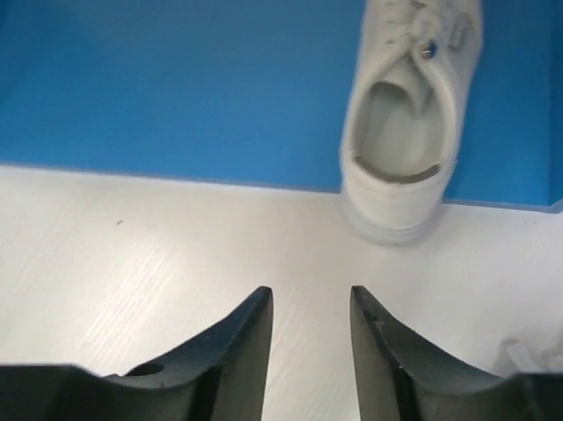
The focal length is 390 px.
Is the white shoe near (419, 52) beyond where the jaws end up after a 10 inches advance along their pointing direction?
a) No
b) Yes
a) No
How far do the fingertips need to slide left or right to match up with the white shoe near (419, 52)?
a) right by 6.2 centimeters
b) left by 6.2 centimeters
a) right by 6.2 centimeters
